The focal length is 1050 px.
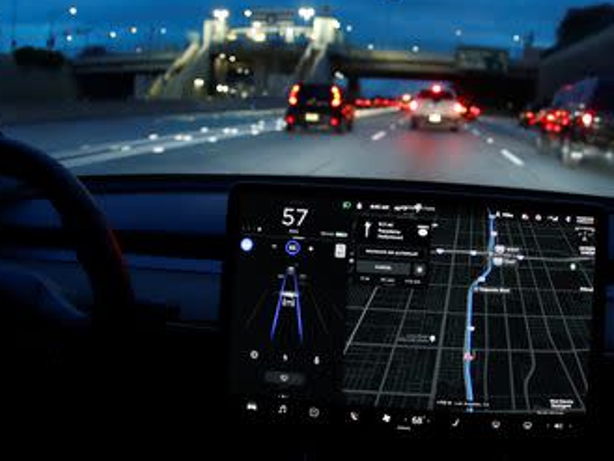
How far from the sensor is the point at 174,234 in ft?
14.4

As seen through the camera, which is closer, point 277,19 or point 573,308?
point 573,308

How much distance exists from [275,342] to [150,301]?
2.78ft

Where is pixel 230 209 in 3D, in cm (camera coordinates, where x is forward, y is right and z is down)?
(315, -22, -6)

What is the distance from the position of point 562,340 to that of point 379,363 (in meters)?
0.55

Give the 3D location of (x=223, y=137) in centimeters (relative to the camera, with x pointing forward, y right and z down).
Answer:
(2604, -203, -228)

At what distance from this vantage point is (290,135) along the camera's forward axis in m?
31.0

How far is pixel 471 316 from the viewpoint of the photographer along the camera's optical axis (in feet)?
10.2

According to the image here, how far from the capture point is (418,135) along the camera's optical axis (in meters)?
34.2

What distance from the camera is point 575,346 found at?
308 centimetres

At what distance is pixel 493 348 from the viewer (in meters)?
3.09

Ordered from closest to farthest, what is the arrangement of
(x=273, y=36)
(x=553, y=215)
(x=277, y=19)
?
(x=553, y=215), (x=277, y=19), (x=273, y=36)

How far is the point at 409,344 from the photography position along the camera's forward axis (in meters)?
3.12

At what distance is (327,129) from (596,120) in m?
14.8

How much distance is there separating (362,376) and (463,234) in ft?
1.69

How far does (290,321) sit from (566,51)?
7620 centimetres

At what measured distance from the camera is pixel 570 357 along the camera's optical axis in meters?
3.08

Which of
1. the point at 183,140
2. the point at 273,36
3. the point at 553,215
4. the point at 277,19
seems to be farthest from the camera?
the point at 273,36

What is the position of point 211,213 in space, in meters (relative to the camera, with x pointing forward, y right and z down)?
(4.58, -0.40, -0.07)

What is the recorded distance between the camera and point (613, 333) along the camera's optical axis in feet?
11.9

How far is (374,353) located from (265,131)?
30.3 metres
